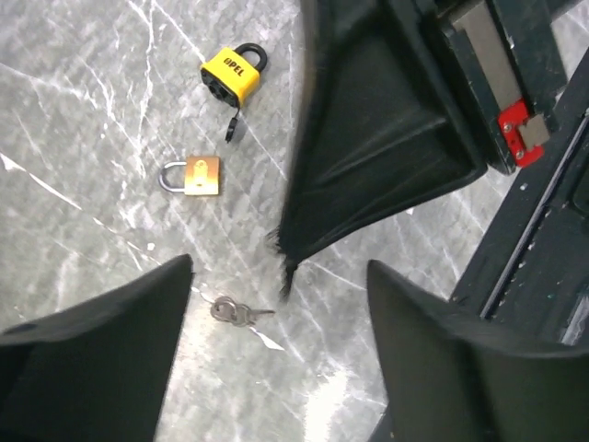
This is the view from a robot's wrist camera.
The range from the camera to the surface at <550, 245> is 13 inches.
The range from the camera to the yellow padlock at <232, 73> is 13 inches.
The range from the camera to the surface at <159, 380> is 5 inches.
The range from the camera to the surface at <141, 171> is 14 inches.
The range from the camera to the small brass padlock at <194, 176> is 13 inches.
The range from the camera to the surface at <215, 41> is 15 inches.
